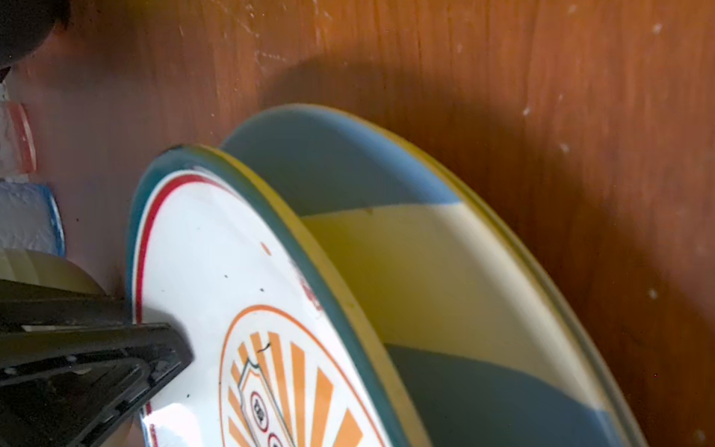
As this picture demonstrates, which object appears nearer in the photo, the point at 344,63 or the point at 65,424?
the point at 344,63

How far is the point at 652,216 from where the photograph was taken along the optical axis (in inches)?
2.76

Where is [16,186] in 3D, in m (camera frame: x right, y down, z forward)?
(-0.285, -0.023, 0.515)

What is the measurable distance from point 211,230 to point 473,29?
9.0 centimetres

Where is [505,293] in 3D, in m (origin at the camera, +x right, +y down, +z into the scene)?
(0.023, 0.010, 0.075)

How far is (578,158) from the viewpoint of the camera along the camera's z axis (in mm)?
80

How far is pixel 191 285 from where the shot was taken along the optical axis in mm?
178

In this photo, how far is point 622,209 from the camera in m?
0.074

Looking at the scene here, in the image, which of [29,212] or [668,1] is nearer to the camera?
[668,1]

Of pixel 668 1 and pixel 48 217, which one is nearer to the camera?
pixel 668 1

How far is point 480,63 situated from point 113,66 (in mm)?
246

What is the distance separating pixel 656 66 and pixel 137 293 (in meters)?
0.187

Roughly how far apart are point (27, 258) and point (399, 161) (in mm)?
329

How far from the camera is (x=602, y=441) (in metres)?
0.064

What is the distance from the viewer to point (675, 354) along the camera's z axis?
0.224 feet

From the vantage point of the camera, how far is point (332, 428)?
134 millimetres

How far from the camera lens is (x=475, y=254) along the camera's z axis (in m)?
0.079

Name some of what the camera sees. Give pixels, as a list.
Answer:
- striped plate [533,421]
